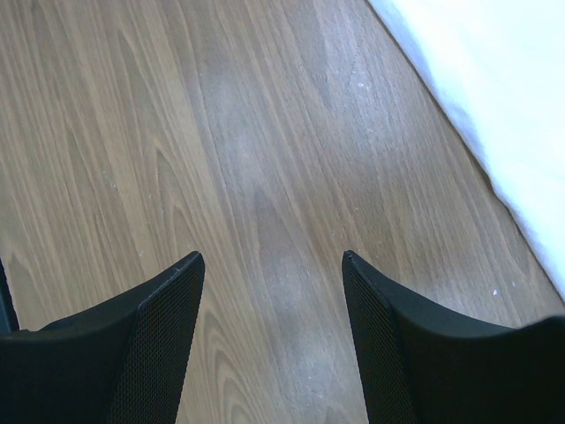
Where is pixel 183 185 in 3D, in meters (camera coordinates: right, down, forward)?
(-0.075, -0.021, 0.256)

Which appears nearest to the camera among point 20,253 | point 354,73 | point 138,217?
point 354,73

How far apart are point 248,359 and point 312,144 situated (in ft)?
0.519

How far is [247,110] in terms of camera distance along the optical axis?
240 millimetres

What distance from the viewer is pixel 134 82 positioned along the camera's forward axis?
263mm

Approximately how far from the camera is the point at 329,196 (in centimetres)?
22.8

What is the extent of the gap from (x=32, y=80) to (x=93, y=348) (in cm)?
31.6

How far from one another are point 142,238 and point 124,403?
204 mm

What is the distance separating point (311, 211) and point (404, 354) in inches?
6.34

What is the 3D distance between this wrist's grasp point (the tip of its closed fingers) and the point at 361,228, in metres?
0.093

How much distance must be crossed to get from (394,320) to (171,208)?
211mm

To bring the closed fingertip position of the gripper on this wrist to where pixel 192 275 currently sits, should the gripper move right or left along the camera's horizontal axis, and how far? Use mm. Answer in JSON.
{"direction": "left", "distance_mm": 29}

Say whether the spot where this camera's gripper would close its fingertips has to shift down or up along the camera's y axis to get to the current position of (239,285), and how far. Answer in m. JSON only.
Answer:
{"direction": "down", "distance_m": 0.031}

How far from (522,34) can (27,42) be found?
36.4cm

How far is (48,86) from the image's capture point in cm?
28.5

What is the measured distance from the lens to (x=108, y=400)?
2.83 inches

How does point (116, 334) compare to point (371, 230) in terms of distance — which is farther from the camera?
point (371, 230)

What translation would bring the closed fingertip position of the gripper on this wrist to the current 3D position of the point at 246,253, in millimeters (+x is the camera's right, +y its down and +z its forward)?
(-21, 8, 96)

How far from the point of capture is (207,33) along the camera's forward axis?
24.6cm

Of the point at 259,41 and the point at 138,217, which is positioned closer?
the point at 259,41

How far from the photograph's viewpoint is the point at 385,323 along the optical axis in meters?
0.089

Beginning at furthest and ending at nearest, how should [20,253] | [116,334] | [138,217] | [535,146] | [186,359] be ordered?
[20,253] → [138,217] → [535,146] → [186,359] → [116,334]

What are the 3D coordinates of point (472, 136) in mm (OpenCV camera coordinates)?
(108, -45, 198)

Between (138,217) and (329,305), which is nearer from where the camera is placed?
(329,305)

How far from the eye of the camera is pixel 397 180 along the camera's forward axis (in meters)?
0.216

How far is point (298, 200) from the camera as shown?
233 millimetres

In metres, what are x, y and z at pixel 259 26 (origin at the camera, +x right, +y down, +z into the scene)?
(-0.017, -0.128, 0.235)
